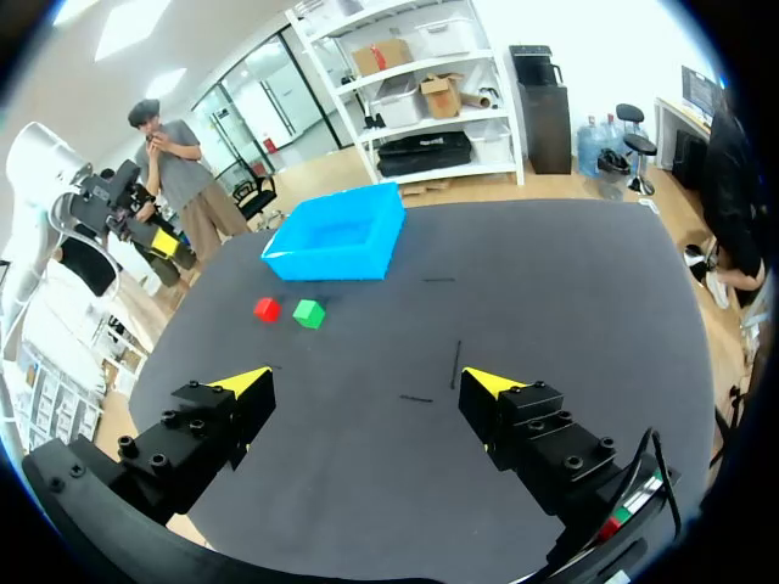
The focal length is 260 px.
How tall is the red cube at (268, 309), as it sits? 2.7 cm
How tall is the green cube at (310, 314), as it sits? 2.7 cm
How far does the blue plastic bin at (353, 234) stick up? 7.2 cm
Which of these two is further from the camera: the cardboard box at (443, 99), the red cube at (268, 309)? the cardboard box
